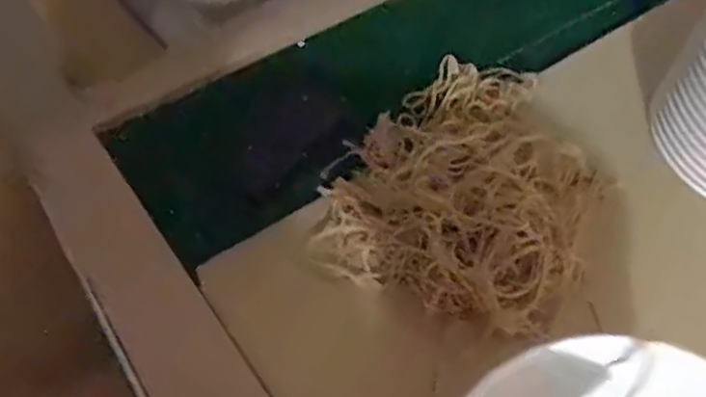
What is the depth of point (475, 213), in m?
0.461
